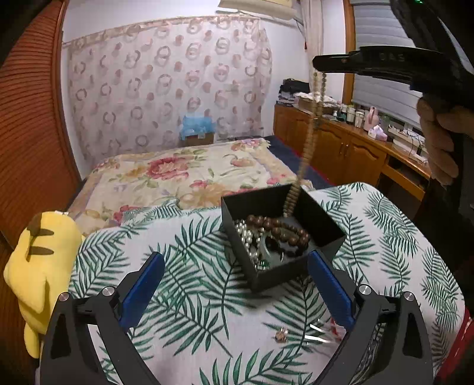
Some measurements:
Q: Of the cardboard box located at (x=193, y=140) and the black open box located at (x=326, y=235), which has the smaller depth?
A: the black open box
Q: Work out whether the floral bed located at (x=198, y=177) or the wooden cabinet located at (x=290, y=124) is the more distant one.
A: the wooden cabinet
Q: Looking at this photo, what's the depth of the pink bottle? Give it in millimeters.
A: 1115 mm
